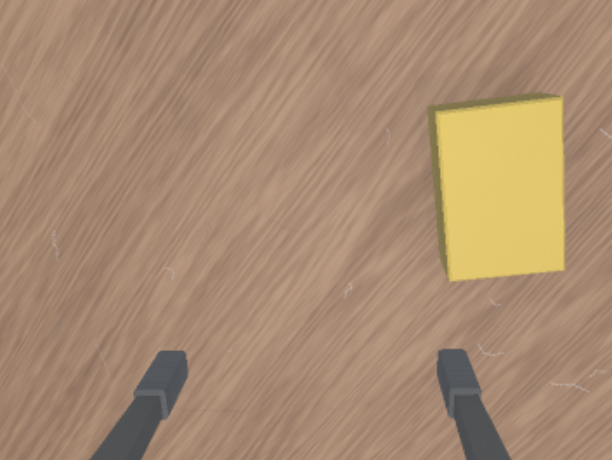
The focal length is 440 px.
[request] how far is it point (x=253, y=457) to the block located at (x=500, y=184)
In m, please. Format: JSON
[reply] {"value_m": 0.210}
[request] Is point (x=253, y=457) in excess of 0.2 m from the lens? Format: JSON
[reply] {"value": true}
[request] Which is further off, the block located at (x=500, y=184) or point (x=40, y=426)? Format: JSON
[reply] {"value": "point (x=40, y=426)"}
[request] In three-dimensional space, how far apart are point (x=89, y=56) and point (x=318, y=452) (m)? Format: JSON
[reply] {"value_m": 0.242}
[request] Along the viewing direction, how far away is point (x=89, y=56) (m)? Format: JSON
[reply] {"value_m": 0.204}
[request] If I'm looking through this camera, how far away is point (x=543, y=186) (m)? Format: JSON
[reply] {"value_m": 0.174}
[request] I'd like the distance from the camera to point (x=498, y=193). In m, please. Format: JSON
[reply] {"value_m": 0.177}
